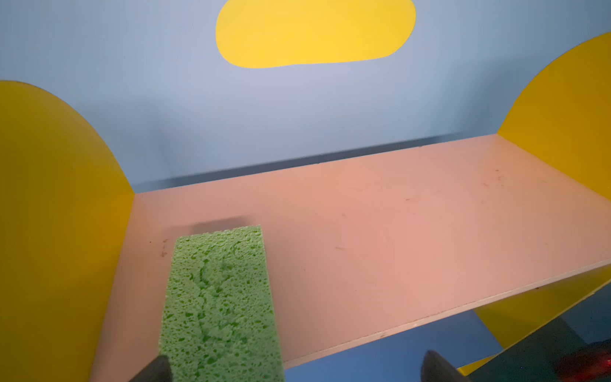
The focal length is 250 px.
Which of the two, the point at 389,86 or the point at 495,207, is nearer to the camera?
the point at 495,207

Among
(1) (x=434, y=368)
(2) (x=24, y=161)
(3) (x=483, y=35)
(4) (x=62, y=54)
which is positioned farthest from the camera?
(3) (x=483, y=35)

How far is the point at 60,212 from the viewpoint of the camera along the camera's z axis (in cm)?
14.9

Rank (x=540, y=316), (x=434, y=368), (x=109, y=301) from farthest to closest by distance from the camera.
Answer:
(x=540, y=316) > (x=109, y=301) > (x=434, y=368)

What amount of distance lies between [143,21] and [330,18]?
0.675ft

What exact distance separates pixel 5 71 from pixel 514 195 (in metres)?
0.549

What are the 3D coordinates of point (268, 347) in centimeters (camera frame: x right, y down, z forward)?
(-2.3, 8.7, 13.8)

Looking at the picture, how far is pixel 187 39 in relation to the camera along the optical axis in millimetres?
290

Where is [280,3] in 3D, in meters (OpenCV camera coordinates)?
(-0.029, -0.190, 0.297)

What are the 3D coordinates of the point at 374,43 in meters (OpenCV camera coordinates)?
(0.089, -0.179, 0.358)

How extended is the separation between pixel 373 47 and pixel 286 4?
5.05 inches

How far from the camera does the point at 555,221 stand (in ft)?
0.833

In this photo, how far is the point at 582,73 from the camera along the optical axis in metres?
0.287

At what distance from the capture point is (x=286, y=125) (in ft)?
1.280

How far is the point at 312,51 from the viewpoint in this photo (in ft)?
1.109

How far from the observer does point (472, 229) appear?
241 mm

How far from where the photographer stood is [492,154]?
34.2cm

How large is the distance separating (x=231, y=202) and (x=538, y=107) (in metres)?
0.382

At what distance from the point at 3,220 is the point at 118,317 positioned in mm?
90

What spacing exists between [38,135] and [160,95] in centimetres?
18.8

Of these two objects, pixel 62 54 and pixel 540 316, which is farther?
pixel 540 316

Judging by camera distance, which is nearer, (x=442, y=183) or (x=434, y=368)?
(x=434, y=368)

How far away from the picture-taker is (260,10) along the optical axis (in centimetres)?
29.5
